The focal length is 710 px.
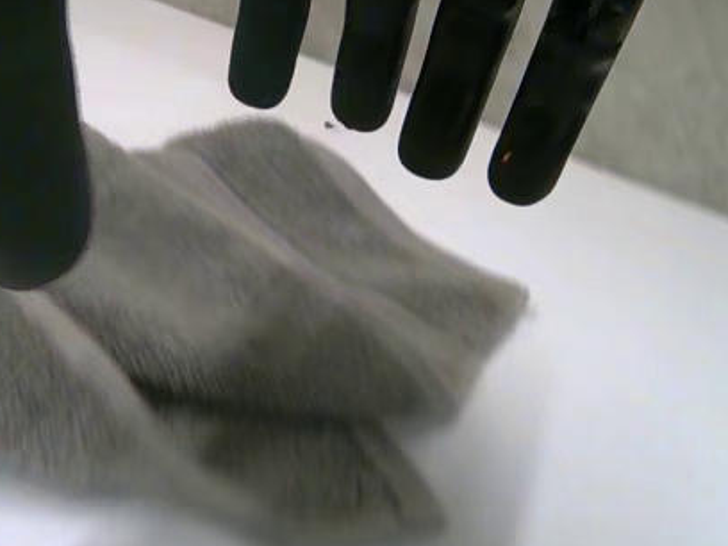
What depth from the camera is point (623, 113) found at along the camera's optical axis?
593mm

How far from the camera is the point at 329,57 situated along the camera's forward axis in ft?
2.162

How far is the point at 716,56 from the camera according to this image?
21.87 inches

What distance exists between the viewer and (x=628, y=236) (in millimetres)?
487

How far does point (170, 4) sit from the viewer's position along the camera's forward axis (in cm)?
69.4

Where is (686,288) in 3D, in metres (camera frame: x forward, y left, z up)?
(0.441, -0.189, -0.008)

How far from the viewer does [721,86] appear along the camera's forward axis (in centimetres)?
56.3

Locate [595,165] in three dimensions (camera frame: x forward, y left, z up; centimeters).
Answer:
(61.4, -19.3, 9.2)

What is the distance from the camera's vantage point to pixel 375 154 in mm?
499

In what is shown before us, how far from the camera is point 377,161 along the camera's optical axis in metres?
0.489

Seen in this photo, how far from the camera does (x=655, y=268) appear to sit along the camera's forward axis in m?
0.455
